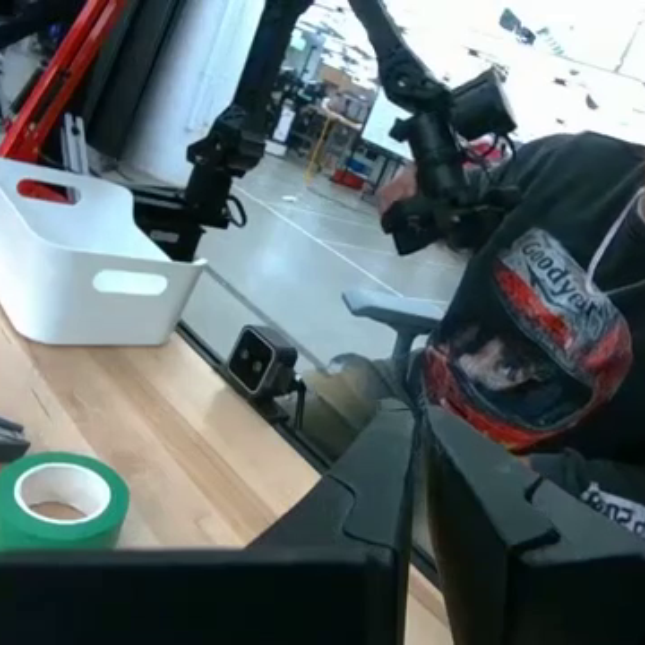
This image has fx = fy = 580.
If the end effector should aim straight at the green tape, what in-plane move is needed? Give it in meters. Roughly 0.166 meters left and 0.118 meters down.
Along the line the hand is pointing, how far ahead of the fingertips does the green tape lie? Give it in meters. Still 0.156 meters.
